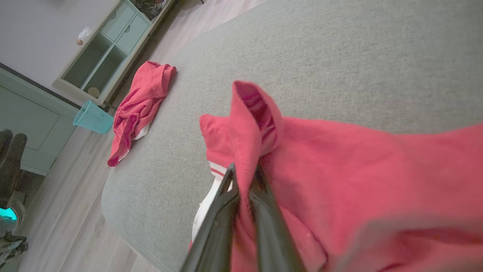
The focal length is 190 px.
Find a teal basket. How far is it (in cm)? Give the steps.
Position in the image: (92, 118)
Opposite edges: (90, 130), (98, 105)
Apparent span = sqrt((98 - 90)**2 + (130 - 105)**2) = 26 px
True span ~ 22.6 cm
Depth = focal length * true span / apparent span = 190 * 22.6 / 26 = 165.2 cm
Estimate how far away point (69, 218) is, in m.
1.283
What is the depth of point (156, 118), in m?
0.353
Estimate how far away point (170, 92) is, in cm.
36.9
